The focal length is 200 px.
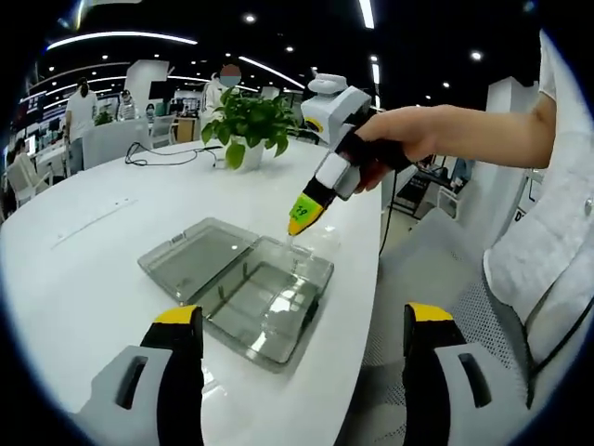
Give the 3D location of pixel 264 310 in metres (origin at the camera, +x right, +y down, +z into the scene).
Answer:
(-0.047, 0.112, 0.226)

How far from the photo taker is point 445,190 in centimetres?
208.0

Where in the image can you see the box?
(218, 269)

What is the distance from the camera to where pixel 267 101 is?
58.4 cm

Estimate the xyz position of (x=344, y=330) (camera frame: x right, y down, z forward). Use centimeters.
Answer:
(5.6, 14.0, 22.1)

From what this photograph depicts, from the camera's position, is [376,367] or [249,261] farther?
[249,261]

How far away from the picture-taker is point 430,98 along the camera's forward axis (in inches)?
134.14

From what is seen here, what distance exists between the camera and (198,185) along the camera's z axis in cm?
50.8

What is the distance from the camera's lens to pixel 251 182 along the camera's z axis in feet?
1.950

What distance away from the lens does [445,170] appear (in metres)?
2.434

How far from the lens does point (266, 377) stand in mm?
151

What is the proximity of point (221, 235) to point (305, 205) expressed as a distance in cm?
17.8

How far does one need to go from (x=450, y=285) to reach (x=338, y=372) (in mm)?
173

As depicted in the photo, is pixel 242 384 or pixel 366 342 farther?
pixel 366 342

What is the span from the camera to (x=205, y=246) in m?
0.273

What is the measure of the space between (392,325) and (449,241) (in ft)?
0.503

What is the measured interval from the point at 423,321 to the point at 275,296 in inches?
8.11
